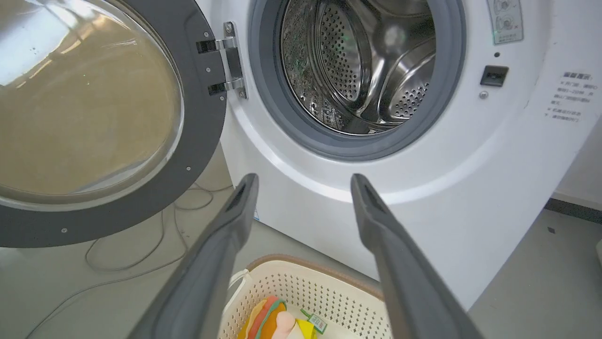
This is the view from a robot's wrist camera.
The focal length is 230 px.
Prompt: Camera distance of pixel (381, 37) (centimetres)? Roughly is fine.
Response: about 62 cm

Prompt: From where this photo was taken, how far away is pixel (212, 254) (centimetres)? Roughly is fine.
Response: about 7 cm

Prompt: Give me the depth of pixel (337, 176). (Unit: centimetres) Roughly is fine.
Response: about 45 cm

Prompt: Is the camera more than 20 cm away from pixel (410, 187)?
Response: yes

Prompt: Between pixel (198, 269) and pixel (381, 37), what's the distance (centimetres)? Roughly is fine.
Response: about 72 cm

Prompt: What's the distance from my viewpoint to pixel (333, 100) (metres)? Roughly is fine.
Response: about 0.75 m

